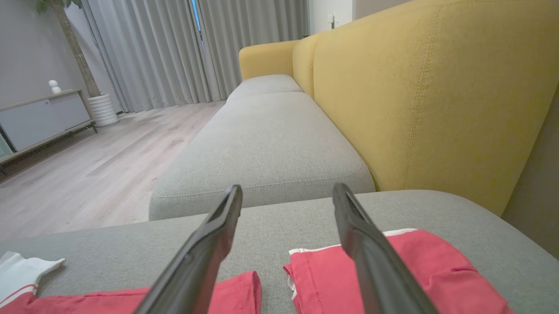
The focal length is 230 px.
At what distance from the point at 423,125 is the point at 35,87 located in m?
3.387

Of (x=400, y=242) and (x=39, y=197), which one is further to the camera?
(x=39, y=197)

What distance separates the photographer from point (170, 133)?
7.387 feet

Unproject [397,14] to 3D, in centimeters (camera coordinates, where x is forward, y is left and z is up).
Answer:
(49.5, -25.5, 30.7)

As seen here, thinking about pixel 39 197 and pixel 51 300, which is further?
pixel 39 197

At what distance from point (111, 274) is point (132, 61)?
391.9 cm

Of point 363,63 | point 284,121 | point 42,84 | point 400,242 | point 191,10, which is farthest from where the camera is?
point 191,10

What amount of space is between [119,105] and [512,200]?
4.403m

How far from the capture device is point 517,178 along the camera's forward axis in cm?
46.8

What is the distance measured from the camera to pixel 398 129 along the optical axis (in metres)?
0.471

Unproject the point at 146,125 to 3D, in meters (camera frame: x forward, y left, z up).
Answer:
(2.671, 1.547, 0.361)

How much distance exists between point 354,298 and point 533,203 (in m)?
0.562

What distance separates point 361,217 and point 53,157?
2.815m

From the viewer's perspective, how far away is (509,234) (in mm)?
280

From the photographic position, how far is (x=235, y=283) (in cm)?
22.7

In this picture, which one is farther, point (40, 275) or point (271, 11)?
point (271, 11)

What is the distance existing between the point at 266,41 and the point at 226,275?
352.5 cm

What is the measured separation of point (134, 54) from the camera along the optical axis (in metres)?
3.307

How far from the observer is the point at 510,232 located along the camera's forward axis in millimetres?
284

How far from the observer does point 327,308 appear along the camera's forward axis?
0.577 ft

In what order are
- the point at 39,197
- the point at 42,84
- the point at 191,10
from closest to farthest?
the point at 39,197, the point at 42,84, the point at 191,10

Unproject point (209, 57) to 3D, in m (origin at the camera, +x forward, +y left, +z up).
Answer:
(3.355, 1.013, 1.435)

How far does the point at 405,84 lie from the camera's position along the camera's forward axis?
438mm
